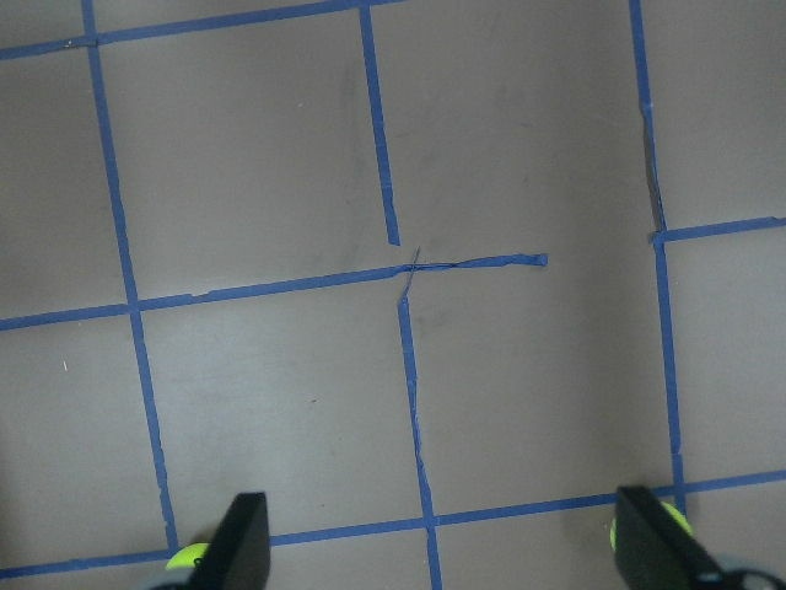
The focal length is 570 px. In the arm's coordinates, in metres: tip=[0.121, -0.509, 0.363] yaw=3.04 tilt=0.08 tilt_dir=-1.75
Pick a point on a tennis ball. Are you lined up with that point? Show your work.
Tennis ball: pixel (184, 559)
Spot straight below the gripper: (410, 350)
Offset right in the image ≈ -0.204 m
Offset up in the image ≈ -0.176 m
Image right, in the arm's axes = (cos(yaw), sin(yaw)) = (cos(3.04), sin(3.04)) = (-0.995, 0.101)
Image up, in the arm's axes = (-sin(yaw), cos(yaw)) = (-0.101, -0.995)
Move = offset right × image right + offset up × image up = -0.204 × (-0.995, 0.101) + (-0.176) × (-0.101, -0.995) = (0.221, 0.155) m
Goal = tip + move = (0.121, -0.509) + (0.221, 0.155) = (0.342, -0.354) m
Length of the move = √(0.221² + 0.155²) = 0.270 m
Lined up (within 0.02 m)? 0.270 ≥ 0.02, so no
